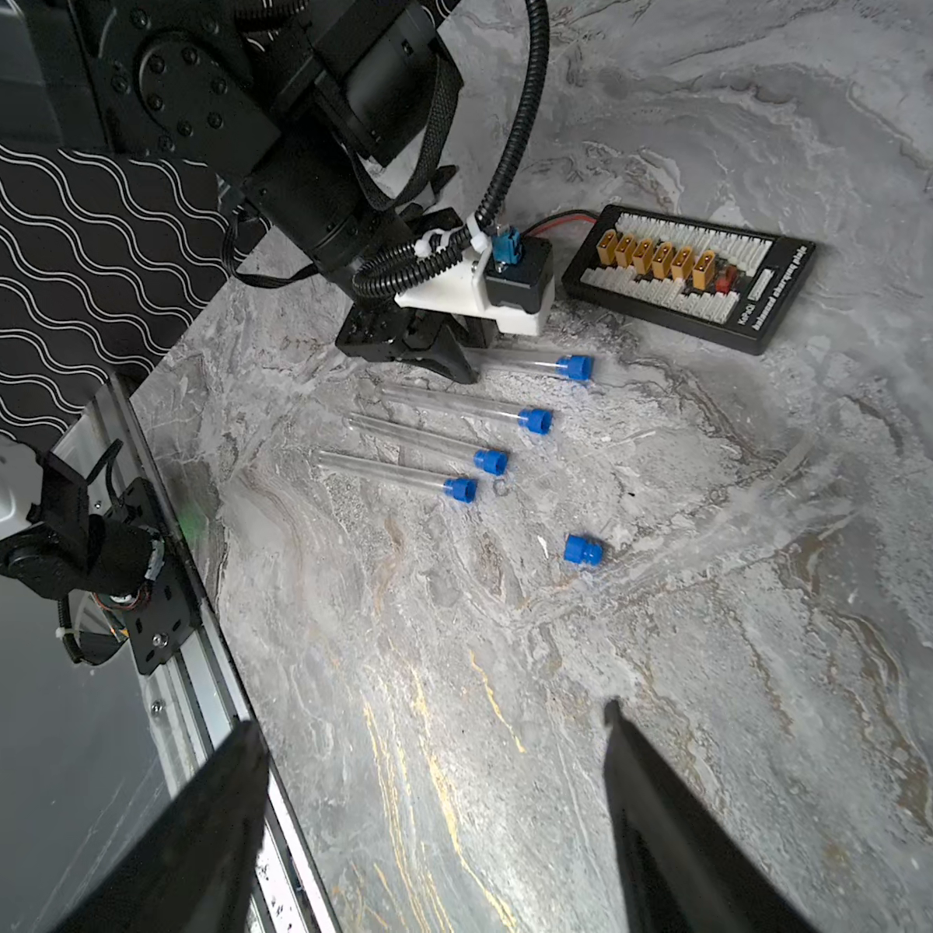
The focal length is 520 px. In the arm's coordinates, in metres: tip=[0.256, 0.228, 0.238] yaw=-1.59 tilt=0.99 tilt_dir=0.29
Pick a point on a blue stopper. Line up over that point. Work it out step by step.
Blue stopper: pixel (491, 461)
Where the gripper would land: (623, 744)
Error right in the image: about -0.065 m
Error up in the image: about 0.165 m
Image right, in the arm's axes = (cos(yaw), sin(yaw)) = (cos(-1.59), sin(-1.59)) = (-0.019, -1.000)
Image up, in the arm's axes = (-sin(yaw), cos(yaw)) = (1.000, -0.019)
Move = error right * image right + error up * image up = -0.065 * (-0.019, -1.000) + 0.165 * (1.000, -0.019) = (0.166, 0.062) m
New position = tip + move = (0.256, 0.228) + (0.166, 0.062) = (0.422, 0.290) m
Length of the move = sqrt(0.166^2 + 0.062^2) = 0.177 m
Lined up before moving (within 0.02 m)? 0.177 >= 0.02, so no
